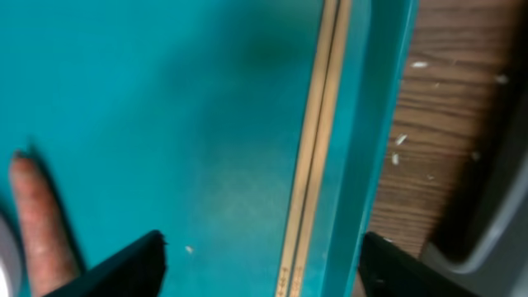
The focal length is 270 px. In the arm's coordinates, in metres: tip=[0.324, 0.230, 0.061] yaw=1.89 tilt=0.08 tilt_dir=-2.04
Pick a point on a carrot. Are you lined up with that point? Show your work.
Carrot: at (50, 259)
Where the gripper would land: (268, 166)
Offset right in the picture ≈ -0.137 m
Offset up in the picture ≈ -0.062 m
Picture right, in the arm's axes = (cos(yaw), sin(yaw)) = (cos(1.89), sin(1.89)) = (-0.314, 0.949)
Picture up, in the arm's axes = (-sin(yaw), cos(yaw)) = (-0.949, -0.314)
Move = offset right × picture right + offset up × picture up = -0.137 × (-0.314, 0.949) + (-0.062) × (-0.949, -0.314) = (0.102, -0.111) m
New position = tip + move = (0.324, 0.230) + (0.102, -0.111) = (0.426, 0.119) m
Length of the move = √(0.102² + (-0.111)²) = 0.151 m
Lined up (within 0.02 m)? 0.151 ≥ 0.02, so no
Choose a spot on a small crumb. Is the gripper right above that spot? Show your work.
Small crumb: at (402, 136)
Where the gripper would land: (268, 166)
Offset right in the picture ≈ 0.073 m
Offset up in the picture ≈ 0.019 m
Picture right, in the arm's axes = (cos(yaw), sin(yaw)) = (cos(1.89), sin(1.89)) = (-0.314, 0.949)
Picture up, in the arm's axes = (-sin(yaw), cos(yaw)) = (-0.949, -0.314)
Move = offset right × picture right + offset up × picture up = 0.073 × (-0.314, 0.949) + 0.019 × (-0.949, -0.314) = (-0.041, 0.063) m
New position = tip + move = (0.324, 0.230) + (-0.041, 0.063) = (0.283, 0.293) m
Length of the move = √((-0.041)² + 0.063²) = 0.075 m
Lined up (within 0.02 m)? 0.075 ≥ 0.02, so no
